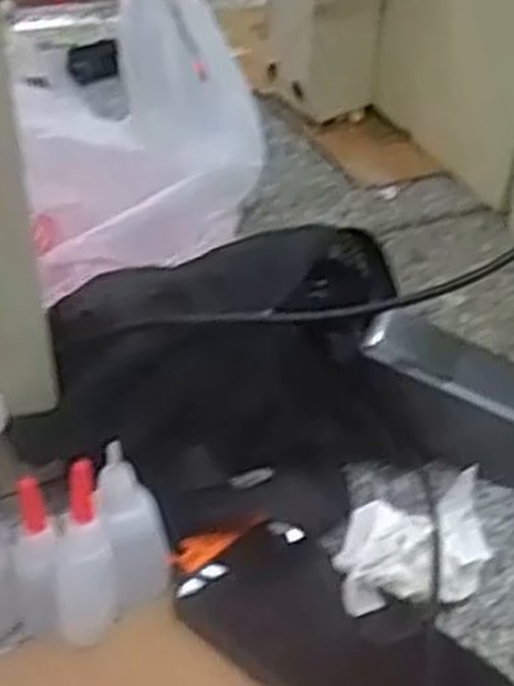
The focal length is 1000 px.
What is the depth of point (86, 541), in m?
0.445
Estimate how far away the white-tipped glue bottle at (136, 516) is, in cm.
47.6
